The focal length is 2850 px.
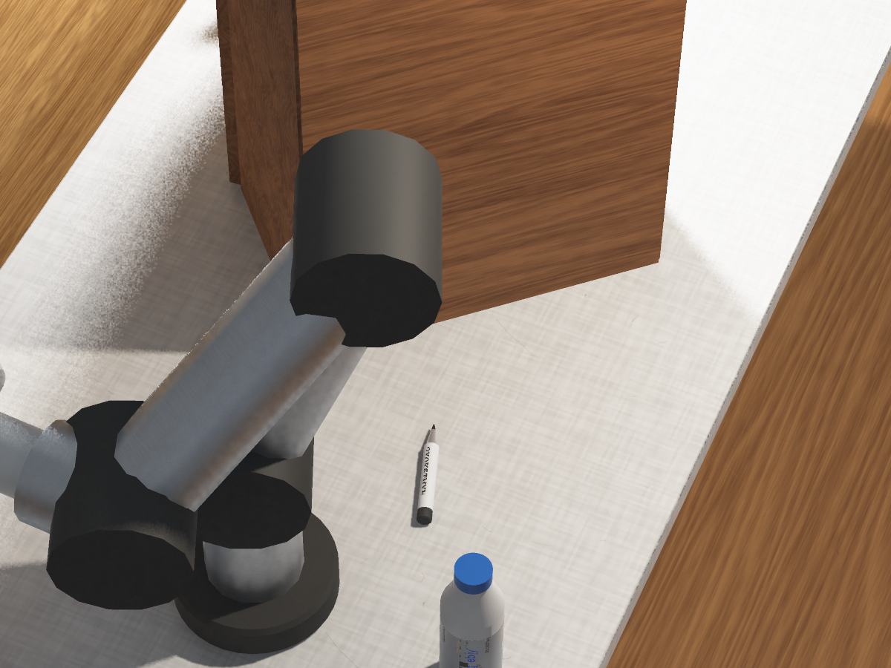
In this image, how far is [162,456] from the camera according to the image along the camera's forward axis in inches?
79.97

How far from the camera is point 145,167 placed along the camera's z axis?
2654mm

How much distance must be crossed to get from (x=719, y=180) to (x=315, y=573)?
585 millimetres

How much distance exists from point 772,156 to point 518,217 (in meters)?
0.322

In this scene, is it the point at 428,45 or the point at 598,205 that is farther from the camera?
the point at 598,205

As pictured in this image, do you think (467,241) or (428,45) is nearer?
(428,45)

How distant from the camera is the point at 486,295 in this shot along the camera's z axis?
8.322 ft

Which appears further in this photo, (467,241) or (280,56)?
(467,241)

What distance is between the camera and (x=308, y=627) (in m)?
2.324

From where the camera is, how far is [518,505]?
95.32 inches

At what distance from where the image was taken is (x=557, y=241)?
98.92 inches

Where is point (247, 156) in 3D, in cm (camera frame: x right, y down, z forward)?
(-17.7, -15.9, 255.6)

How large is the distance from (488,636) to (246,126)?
0.553 metres

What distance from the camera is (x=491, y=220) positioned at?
2457 millimetres

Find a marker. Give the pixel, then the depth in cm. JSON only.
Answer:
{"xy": [428, 479], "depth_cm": 242.1}

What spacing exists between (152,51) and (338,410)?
1.540 feet

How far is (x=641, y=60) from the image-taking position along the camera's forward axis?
2363 mm

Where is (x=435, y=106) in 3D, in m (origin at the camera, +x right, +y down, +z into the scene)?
(-0.008, -0.185, 2.318)
